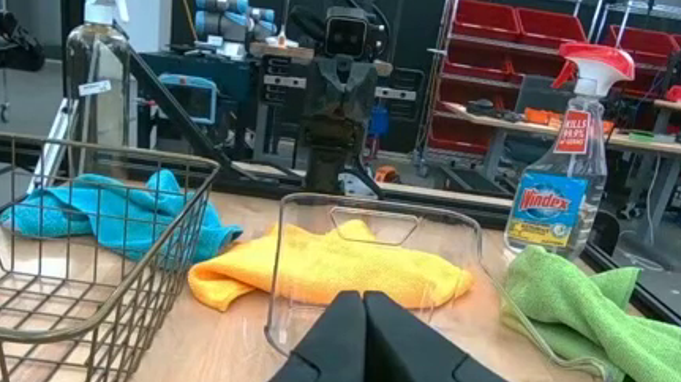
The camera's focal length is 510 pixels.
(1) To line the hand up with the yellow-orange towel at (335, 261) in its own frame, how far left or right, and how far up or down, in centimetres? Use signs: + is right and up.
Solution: (1.1, -16.0)
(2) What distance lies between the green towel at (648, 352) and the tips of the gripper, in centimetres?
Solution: 41.2
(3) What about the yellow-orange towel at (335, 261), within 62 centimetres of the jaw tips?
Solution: Yes.
